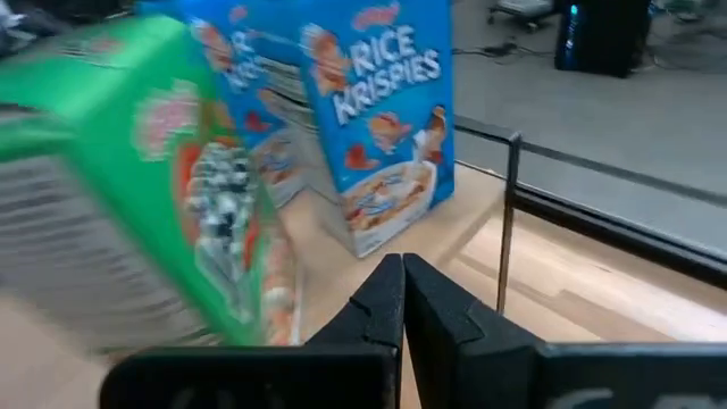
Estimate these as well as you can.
What distance is point (x=582, y=136) from the camera at? In centimetres, please. Just the number. 188.1
I'd like to know the distance between point (x=432, y=83) and point (x=577, y=81). In centimetres, please. Just the number. 265.5
Measured from the camera, is point (x=629, y=360) farther than point (x=705, y=314)? no
Estimate the camera's range to point (x=436, y=258). In centimetres, please. Just the number. 19.1
Guess how far point (x=577, y=81) is from the lens. In centimetres, please. Just the number. 234.8
Estimate depth: point (x=432, y=83). In centimetres, please. Just the number. 16.4
depth from camera for point (x=251, y=265)
In centimetres, please. Just the number. 13.8
